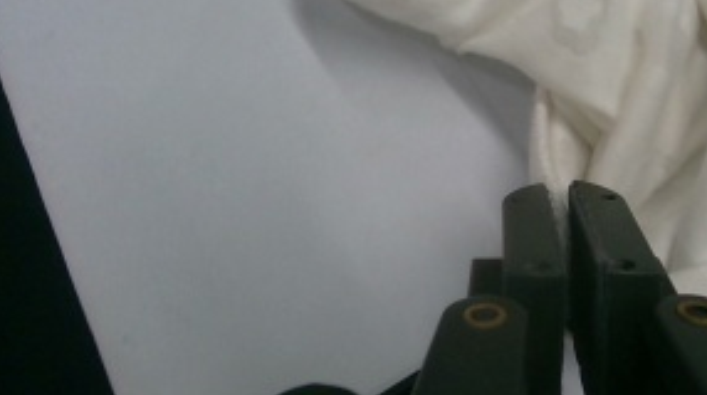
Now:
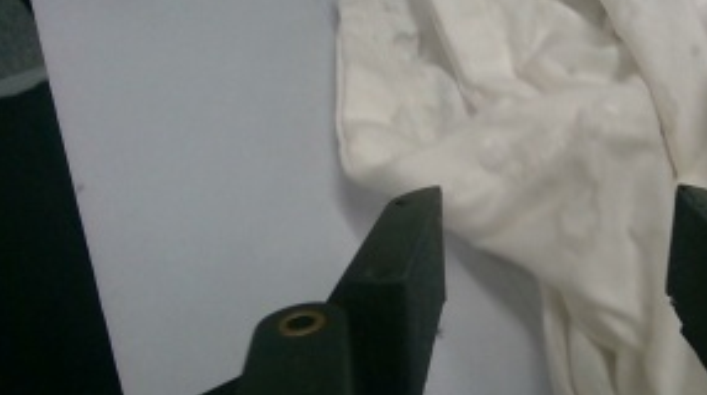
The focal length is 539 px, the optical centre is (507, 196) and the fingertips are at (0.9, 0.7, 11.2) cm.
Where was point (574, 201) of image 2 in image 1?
out of view
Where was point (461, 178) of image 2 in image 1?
out of view
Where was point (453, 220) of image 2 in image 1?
[430, 18]
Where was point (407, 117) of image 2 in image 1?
out of view
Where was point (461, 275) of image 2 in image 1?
[438, 87]
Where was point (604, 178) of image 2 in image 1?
out of view
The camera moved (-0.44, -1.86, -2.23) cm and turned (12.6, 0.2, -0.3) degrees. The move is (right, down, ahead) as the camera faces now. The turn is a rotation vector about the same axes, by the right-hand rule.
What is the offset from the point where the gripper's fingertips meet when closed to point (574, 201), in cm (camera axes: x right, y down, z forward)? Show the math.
Match in image 1: out of view, so can't triangulate
Depth by eye ≈ 14.9 cm
Right of the camera = (x - centre x) · depth / focal length = (574 - 507) · 14.9 / 539 = 1.9 cm
Down from the camera = (y - centre y) · depth / focal length = (201 - 196) · 14.9 / 539 = 0.1 cm
From the fingertips = (right, down, depth) - fingertips = (1.9, 0.1, 14.9) - (0.9, 0.7, 11.2) = (1.0, -0.6, 3.7) cm
If I closed now, would that point be between the fingertips? no
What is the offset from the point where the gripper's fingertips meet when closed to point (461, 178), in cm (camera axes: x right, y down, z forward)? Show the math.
Match in image 1: out of view, so can't triangulate
Depth by eye ≈ 15.4 cm
Right of the camera = (x - centre x) · depth / focal length = (461 - 507) · 15.4 / 539 = -1.3 cm
Down from the camera = (y - centre y) · depth / focal length = (178 - 196) · 15.4 / 539 = -0.5 cm
From the fingertips = (right, down, depth) - fingertips = (-1.3, -0.5, 15.4) - (0.9, 0.7, 11.2) = (-2.2, -1.2, 4.2) cm
If I closed now, would that point be between the fingertips? no
